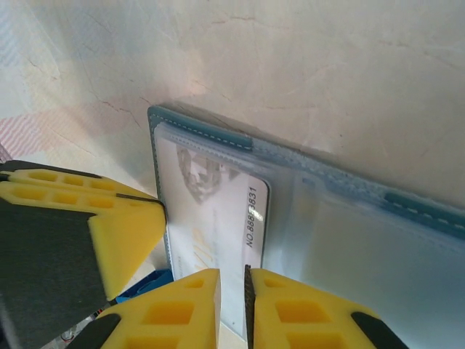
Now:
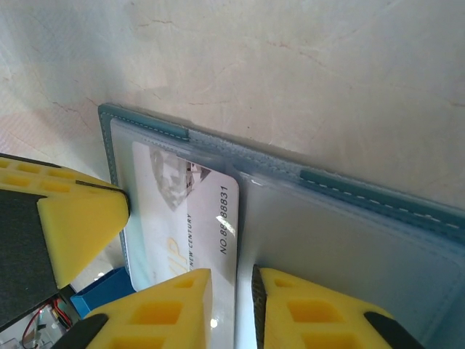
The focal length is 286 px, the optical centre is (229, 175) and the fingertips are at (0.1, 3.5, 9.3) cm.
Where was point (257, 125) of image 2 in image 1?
[353, 134]
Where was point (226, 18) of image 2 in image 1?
[327, 14]
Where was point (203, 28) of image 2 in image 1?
[295, 25]
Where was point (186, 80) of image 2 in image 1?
[266, 81]
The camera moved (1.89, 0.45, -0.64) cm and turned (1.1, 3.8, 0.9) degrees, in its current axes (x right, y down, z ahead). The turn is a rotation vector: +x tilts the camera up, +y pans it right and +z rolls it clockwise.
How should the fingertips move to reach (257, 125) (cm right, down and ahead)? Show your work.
Same point in image 1: (353, 134)
Lens distortion: small
Corrected for the turn = (353, 134) rotated by (-1.1, -3.8, -0.9) degrees = (330, 139)
Shift in x = 330 - 257 = 73 px
Pixels from centre = 330 - 229 = 101 px
Depth = (focal length * move right - pixels from centre * move ahead) / shift = (286 * 1.89 - 101 * (-0.64)) / 73 = (540.54 - (-64.64)) / 73 = 605.18 / 73 = 8.3 cm
Right of the camera = (x - centre x) * depth / focal length = (257 - 229) * 8.3 / 286 = 0.8 cm
Down from the camera = (y - centre y) * depth / focal length = (125 - 175) * 8.3 / 286 = -1.5 cm
Offset = (right, down, depth) - fingertips = (0.8, -1.5, 8.3) - (0.1, 3.5, 9.3) = (0.7, -5.0, -1.0) cm
Between the fingers? no
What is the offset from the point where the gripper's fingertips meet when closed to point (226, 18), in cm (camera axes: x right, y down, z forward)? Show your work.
Same point in image 1: (327, 14)
Lens distortion: small
Corrected for the turn = (327, 14) rotated by (-1.1, -3.8, -0.9) degrees = (303, 23)
Shift in x = 303 - 226 = 77 px
Pixels from centre = 303 - 229 = 74 px
Depth = (focal length * move right - pixels from centre * move ahead) / shift = (286 * 1.89 - 74 * (-0.64)) / 77 = (540.54 - (-47.36)) / 77 = 587.9 / 77 = 7.6 cm
Right of the camera = (x - centre x) * depth / focal length = (226 - 229) * 7.6 / 286 = -0.1 cm
Down from the camera = (y - centre y) * depth / focal length = (18 - 175) * 7.6 / 286 = -4.2 cm
Offset = (right, down, depth) - fingertips = (-0.1, -4.2, 7.6) - (0.1, 3.5, 9.3) = (-0.2, -7.7, -1.7) cm
Between the fingers? no
